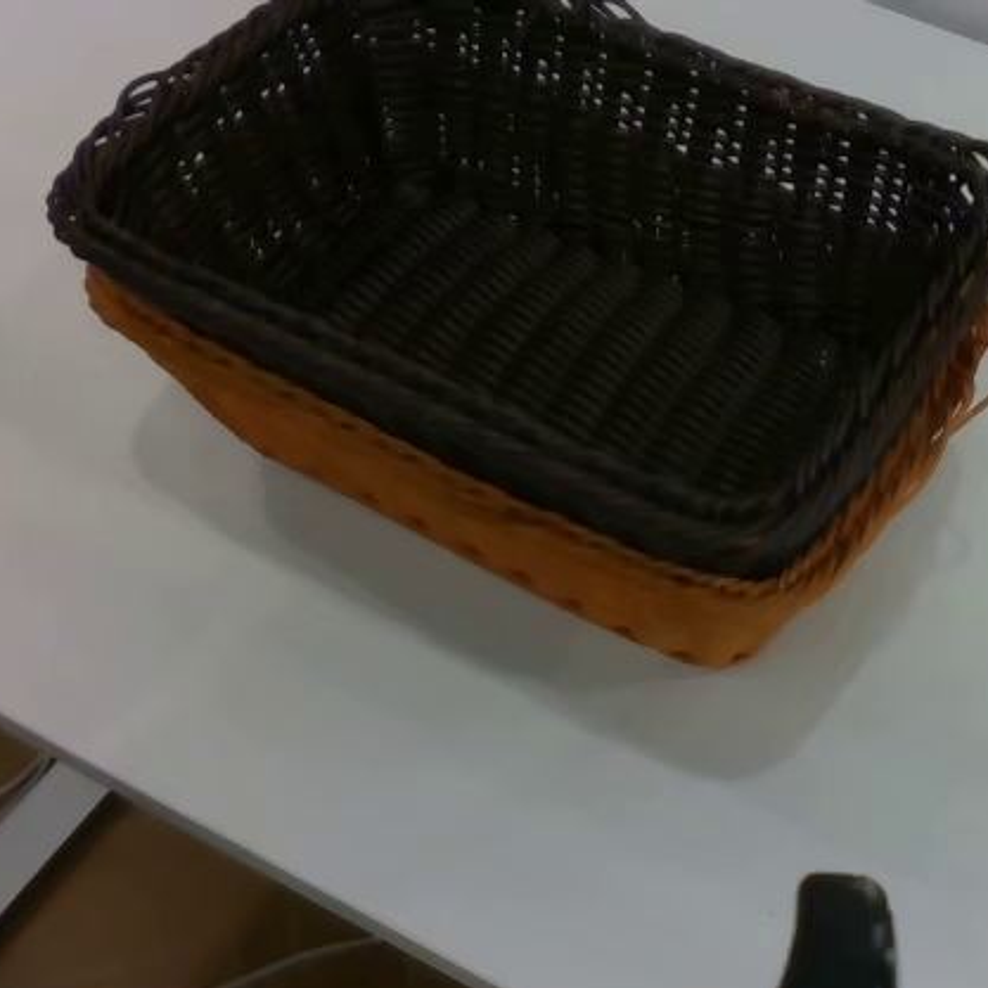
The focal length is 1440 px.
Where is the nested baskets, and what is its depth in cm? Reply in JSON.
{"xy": [553, 311], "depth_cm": 61.8}
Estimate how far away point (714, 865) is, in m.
0.510
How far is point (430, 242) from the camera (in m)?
0.637
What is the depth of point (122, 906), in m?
1.281
